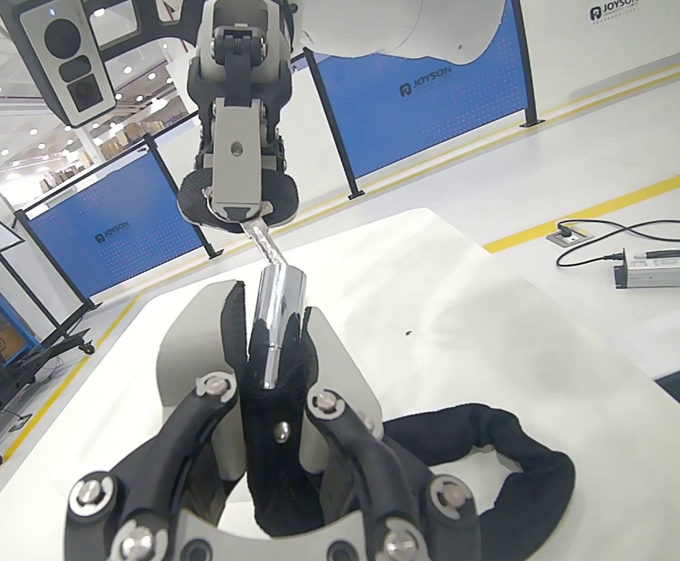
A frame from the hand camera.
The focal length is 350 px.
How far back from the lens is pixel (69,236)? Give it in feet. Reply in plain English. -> 9.6 feet from the camera.
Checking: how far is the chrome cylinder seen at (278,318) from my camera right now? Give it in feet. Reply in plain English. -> The camera is 0.4 feet from the chrome cylinder seen at (278,318).
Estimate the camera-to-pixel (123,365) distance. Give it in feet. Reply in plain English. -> Its depth is about 1.5 feet.
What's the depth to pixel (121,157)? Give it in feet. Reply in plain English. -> It's about 9.2 feet away.
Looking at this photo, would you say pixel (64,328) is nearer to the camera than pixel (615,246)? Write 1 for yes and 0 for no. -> 0
